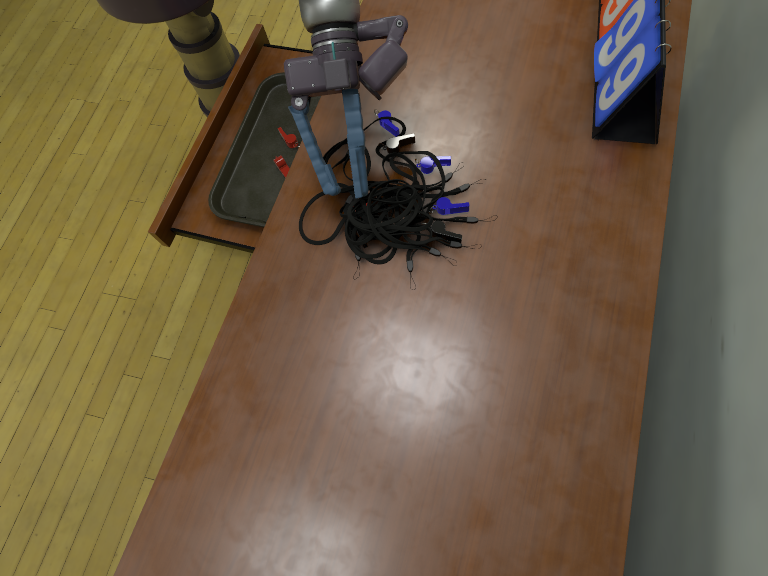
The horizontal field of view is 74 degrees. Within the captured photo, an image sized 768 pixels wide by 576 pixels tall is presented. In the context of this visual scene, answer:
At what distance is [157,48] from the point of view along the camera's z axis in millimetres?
2057

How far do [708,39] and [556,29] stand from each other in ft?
1.016

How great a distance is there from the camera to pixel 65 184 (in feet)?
6.019

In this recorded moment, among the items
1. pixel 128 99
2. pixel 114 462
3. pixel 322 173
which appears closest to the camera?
pixel 322 173

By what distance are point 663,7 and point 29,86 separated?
2.312 metres

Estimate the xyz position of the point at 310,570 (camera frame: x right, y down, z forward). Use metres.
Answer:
(-0.087, 0.333, 0.597)

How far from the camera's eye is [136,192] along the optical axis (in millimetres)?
1788

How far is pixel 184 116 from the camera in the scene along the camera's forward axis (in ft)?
6.239

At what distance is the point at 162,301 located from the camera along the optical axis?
1.612 metres

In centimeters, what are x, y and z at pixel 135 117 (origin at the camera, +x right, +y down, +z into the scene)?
(-94.5, -64.8, 192.5)

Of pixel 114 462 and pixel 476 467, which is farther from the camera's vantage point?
pixel 114 462

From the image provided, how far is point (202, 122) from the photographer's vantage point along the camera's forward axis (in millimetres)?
1881

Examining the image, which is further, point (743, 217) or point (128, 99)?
point (128, 99)

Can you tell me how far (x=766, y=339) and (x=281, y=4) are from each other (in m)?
2.121

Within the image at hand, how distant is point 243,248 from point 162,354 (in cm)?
80.5

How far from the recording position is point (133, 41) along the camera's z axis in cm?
208.7

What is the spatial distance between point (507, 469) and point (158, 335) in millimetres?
1277

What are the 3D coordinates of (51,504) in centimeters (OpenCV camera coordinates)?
(-92.3, 60.1, 140.5)

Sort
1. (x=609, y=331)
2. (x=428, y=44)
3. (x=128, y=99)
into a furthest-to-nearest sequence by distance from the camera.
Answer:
(x=128, y=99) > (x=428, y=44) > (x=609, y=331)

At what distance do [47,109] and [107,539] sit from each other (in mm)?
1621

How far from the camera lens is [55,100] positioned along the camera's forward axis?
6.570 ft

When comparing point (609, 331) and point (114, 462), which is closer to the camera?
point (609, 331)

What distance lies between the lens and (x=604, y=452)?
0.614 meters
